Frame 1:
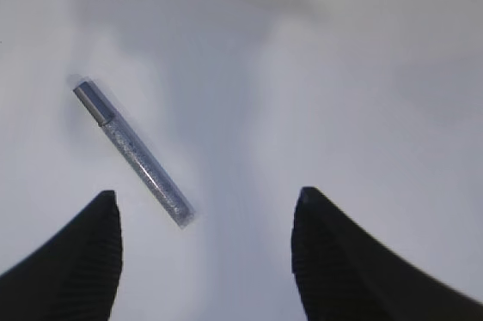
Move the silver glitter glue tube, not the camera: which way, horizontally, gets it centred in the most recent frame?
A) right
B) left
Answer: A) right
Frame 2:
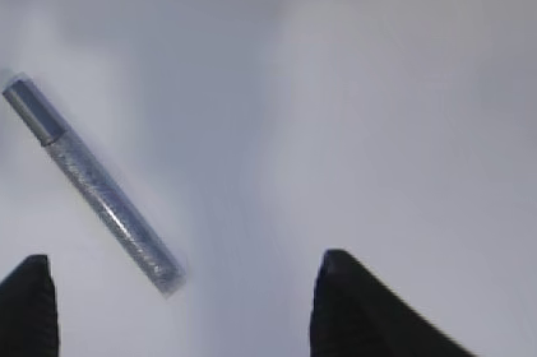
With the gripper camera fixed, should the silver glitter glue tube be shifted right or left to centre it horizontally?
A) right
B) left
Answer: A) right
